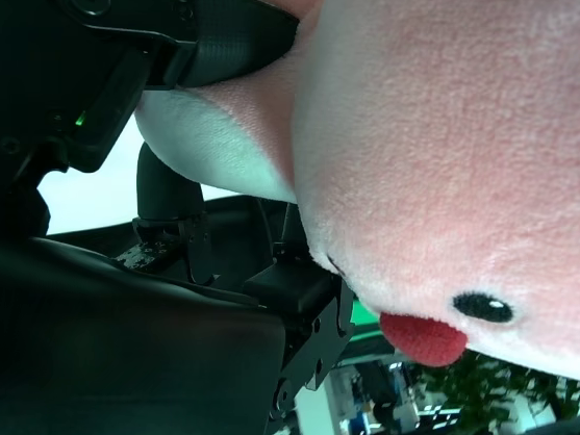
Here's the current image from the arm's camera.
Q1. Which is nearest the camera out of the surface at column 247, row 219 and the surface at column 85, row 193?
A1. That would be the surface at column 85, row 193.

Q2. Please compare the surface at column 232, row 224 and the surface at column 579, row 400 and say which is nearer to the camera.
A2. That would be the surface at column 232, row 224.

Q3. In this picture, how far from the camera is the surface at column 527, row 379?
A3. 3.55m.

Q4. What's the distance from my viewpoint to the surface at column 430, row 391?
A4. 3.65m.

